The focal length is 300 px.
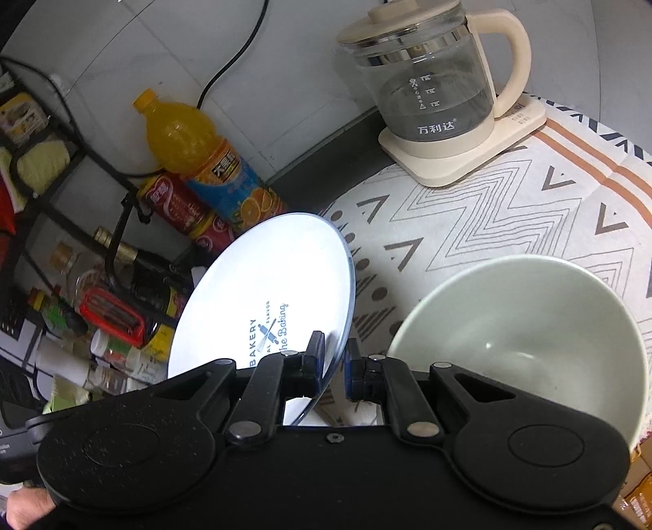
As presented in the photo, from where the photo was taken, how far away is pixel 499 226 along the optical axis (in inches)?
10.95

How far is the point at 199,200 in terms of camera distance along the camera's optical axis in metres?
0.393

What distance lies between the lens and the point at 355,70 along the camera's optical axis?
387 mm

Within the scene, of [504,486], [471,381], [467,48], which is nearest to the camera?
[504,486]

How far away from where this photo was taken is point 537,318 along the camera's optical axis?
16.2cm

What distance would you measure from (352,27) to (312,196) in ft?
0.824

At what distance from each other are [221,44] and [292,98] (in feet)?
0.446

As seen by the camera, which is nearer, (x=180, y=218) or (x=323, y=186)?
(x=180, y=218)

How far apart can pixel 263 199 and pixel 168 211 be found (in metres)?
0.137

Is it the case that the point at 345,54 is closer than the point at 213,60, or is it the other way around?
the point at 213,60

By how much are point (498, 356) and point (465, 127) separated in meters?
0.246

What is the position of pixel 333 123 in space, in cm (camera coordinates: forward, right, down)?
(43.9, -0.1, -22.9)

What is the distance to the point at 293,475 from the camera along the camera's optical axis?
44 mm

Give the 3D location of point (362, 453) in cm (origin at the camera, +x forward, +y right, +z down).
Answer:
(5.1, 0.5, 3.6)

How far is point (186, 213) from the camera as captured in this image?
38.4 cm

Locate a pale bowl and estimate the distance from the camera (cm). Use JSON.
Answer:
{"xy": [529, 326], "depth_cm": 16.8}

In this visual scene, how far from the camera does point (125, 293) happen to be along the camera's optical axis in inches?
10.25

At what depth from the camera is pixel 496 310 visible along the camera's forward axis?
0.563 feet
